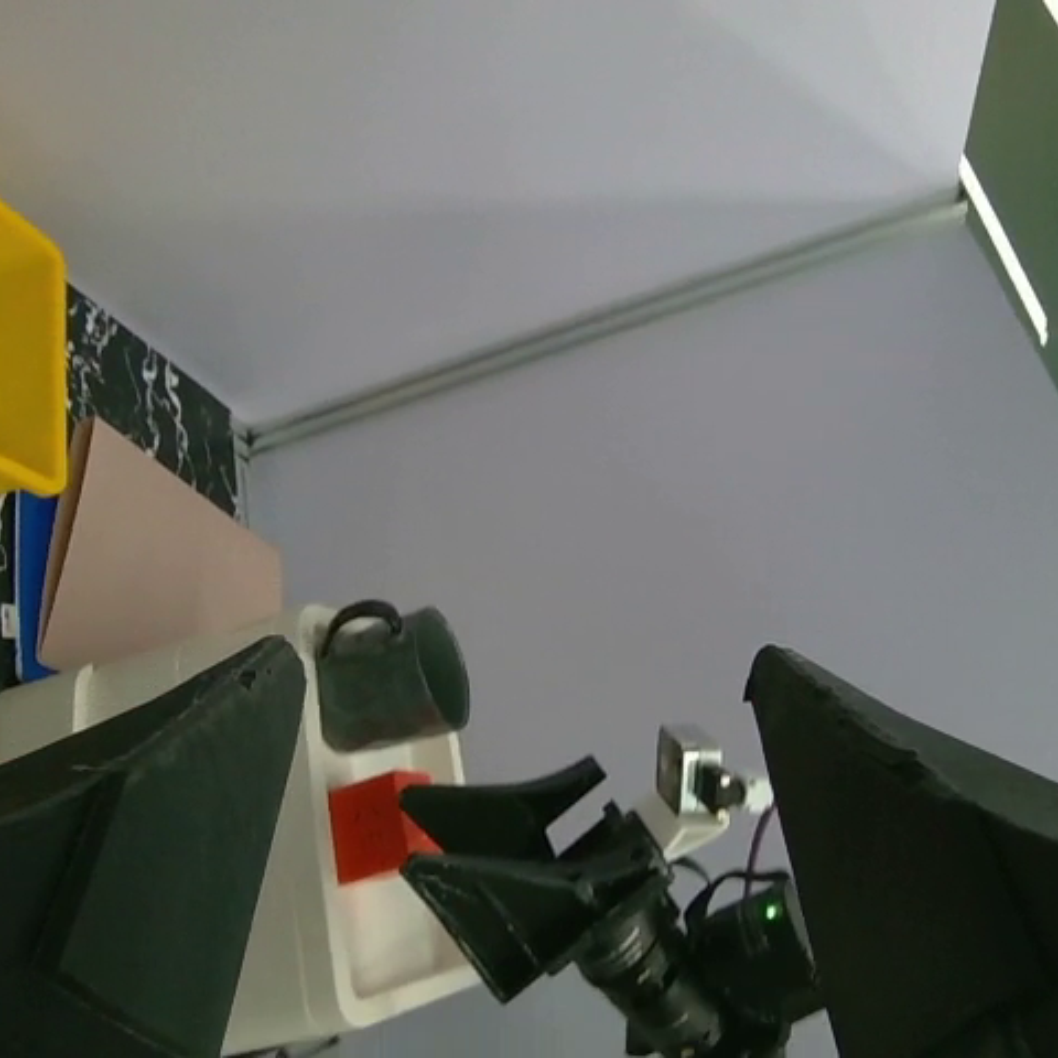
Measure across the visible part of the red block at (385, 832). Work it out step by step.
Real span: about 6.2 cm
Edge pixels: (376, 776), (392, 876)
Apparent span = sqrt((392 - 376)^2 + (876 - 776)^2) = 101 px
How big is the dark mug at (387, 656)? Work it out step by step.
Real span: about 9.7 cm
Edge pixels: (379, 603), (401, 742)
Apparent span = sqrt((401 - 379)^2 + (742 - 603)^2) = 141 px
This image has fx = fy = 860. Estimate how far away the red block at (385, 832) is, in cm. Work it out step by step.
Depth = focal length * real span / apparent span = 860 * 6.2 / 101 = 52.8 cm
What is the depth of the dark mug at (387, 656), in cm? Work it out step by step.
Depth = focal length * real span / apparent span = 860 * 9.7 / 141 = 59.2 cm
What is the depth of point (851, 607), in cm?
92.4
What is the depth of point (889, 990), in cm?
9.0
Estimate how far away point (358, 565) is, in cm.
109.6
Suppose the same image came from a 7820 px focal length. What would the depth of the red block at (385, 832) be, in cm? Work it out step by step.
Depth = focal length * real span / apparent span = 7820 * 6.2 / 101 = 480.0 cm
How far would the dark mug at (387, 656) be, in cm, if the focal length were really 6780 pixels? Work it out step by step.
Depth = focal length * real span / apparent span = 6780 * 9.7 / 141 = 466.4 cm
